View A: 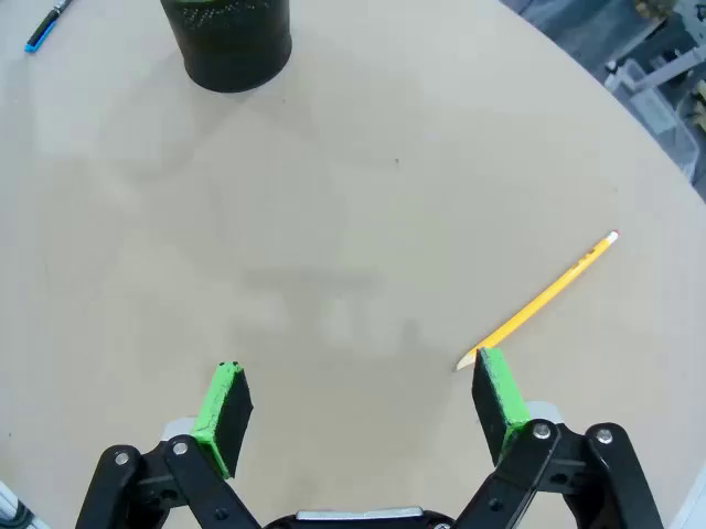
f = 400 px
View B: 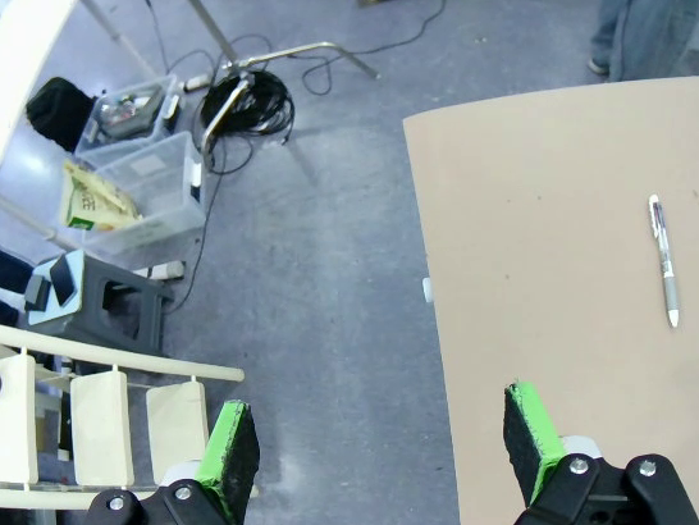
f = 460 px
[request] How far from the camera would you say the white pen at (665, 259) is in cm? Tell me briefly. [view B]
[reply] Somewhere near 39.7 cm.
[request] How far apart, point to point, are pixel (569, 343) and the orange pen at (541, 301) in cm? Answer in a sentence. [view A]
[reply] They're about 4.3 cm apart.
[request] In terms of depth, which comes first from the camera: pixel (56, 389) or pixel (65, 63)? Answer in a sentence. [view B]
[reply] Pixel (56, 389) sits closer.
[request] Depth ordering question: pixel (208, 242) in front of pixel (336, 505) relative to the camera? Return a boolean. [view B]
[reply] false
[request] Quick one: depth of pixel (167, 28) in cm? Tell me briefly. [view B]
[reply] Approximately 243.4 cm.
